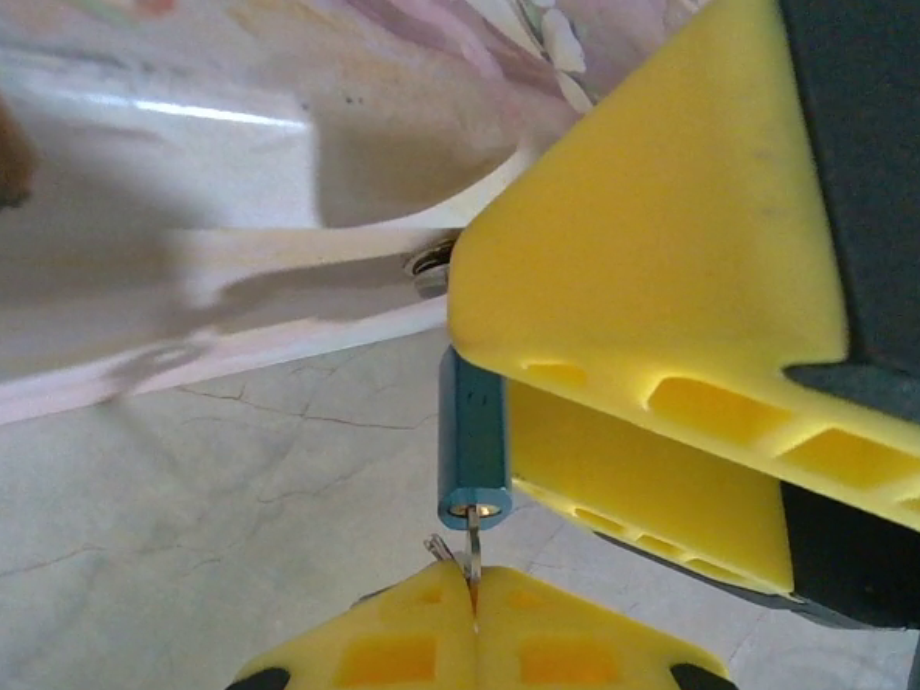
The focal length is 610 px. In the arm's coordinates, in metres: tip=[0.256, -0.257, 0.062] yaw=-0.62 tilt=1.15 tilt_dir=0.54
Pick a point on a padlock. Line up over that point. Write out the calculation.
Padlock: pixel (473, 439)
Where the gripper would land: (477, 601)
Gap right in the picture ≈ -0.010 m
Gap up in the picture ≈ 0.020 m
Picture right, in the arm's axes = (cos(yaw), sin(yaw)) = (cos(-0.62), sin(-0.62)) = (0.814, -0.581)
Picture up, in the arm's axes = (-sin(yaw), cos(yaw)) = (0.581, 0.814)
Move = gap right × picture right + gap up × picture up = -0.010 × (0.814, -0.581) + 0.020 × (0.581, 0.814) = (0.003, 0.022) m
New position = tip + move = (0.256, -0.257) + (0.003, 0.022) = (0.259, -0.235) m
Distance to move = √(0.003² + 0.022²) = 0.022 m
Lined up before the move (within 0.02 m)? 0.022 ≥ 0.02, so no
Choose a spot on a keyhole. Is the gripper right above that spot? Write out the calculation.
Keyhole: pixel (484, 506)
Where the gripper would land: (477, 601)
Gap right in the picture ≈ -0.004 m
Gap up in the picture ≈ 0.013 m
Picture right, in the arm's axes = (cos(yaw), sin(yaw)) = (cos(-0.62), sin(-0.62)) = (0.814, -0.581)
Picture up, in the arm's axes = (-sin(yaw), cos(yaw)) = (0.581, 0.814)
Move = gap right × picture right + gap up × picture up = -0.004 × (0.814, -0.581) + 0.013 × (0.581, 0.814) = (0.004, 0.013) m
New position = tip + move = (0.256, -0.257) + (0.004, 0.013) = (0.260, -0.244) m
Distance to move = √(0.004² + 0.013²) = 0.014 m
Lined up (within 0.02 m)? 0.014 < 0.02, so yes
